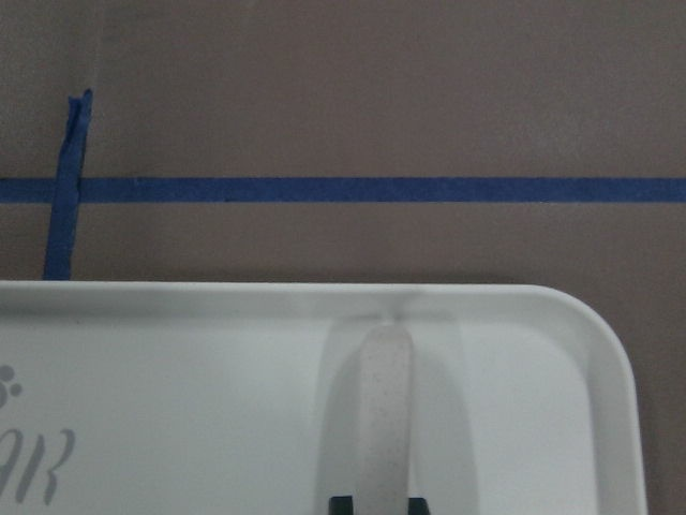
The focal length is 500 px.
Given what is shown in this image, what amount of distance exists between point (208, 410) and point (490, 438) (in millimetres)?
95

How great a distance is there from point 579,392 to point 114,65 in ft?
0.697

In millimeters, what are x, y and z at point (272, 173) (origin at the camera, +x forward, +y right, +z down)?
(188, -27, -33)

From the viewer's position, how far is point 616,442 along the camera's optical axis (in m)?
0.162

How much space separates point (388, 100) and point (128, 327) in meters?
0.128

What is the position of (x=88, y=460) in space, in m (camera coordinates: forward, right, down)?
(0.164, -0.084, 0.066)

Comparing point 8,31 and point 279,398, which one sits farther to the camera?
point 8,31

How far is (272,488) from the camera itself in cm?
16.3

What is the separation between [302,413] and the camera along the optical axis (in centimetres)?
16.8

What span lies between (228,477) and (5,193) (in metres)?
0.134

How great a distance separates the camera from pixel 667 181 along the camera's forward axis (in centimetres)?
18.7

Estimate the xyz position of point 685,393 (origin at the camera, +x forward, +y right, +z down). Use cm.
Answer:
(17.0, 11.7, 4.6)

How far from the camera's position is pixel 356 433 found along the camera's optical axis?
0.167 m

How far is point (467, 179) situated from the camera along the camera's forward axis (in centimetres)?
18.8

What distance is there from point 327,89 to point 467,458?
0.473 ft

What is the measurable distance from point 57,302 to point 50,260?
20mm

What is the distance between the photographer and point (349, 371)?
0.171 metres

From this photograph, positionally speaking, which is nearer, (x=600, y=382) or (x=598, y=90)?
(x=600, y=382)

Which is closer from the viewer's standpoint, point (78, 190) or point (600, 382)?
point (600, 382)

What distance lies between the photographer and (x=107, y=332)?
173 mm

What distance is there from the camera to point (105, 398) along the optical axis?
169 millimetres
